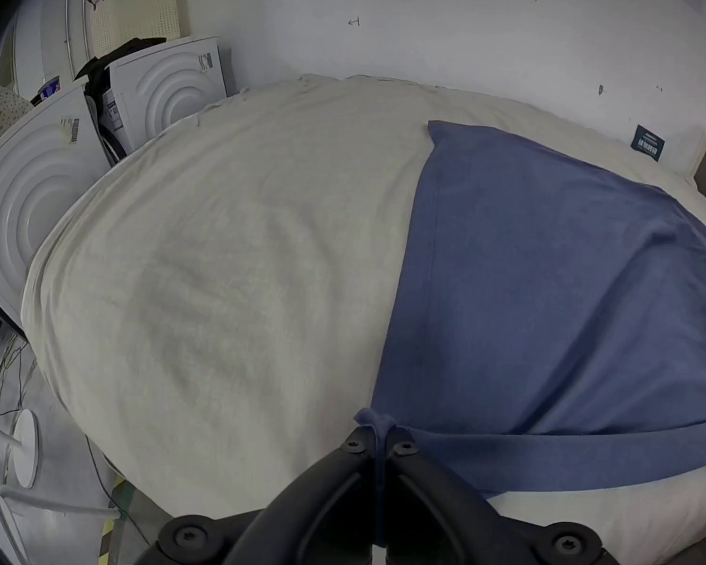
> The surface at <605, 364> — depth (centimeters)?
11 centimetres
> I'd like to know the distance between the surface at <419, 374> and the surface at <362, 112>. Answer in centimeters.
46 centimetres
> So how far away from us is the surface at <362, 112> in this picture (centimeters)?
42 centimetres
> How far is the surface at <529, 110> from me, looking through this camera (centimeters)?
60 centimetres
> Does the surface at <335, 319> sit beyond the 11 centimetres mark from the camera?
Yes
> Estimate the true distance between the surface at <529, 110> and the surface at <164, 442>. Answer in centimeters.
101 centimetres
